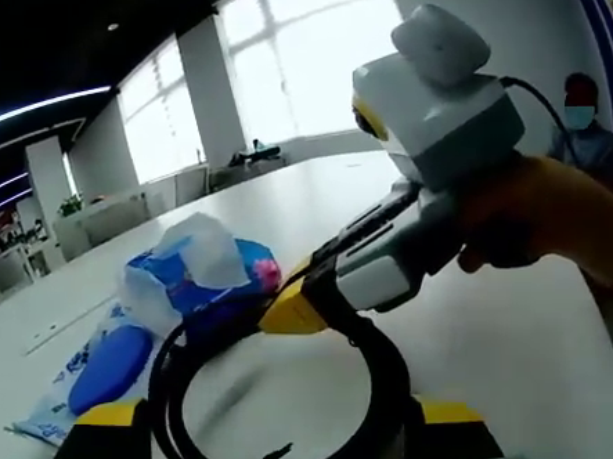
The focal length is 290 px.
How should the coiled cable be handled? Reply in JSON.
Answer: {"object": "coiled black cable", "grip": "pinch the bundled strands together", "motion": "lift slowly", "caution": "avoid snagging the nearby packaging"}
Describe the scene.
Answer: A hand-held gripper with yellow tips is over a table in an office-like room with large bright windows. Blue and white plastic packaging and a coil of black cable are in front of it. A person wearing a face mask is at the right edge.
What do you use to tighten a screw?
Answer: A screwdriver
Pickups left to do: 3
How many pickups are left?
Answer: 3 pickups
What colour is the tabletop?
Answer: The tabletop is white.
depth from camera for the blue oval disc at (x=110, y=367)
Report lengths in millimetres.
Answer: about 182 millimetres
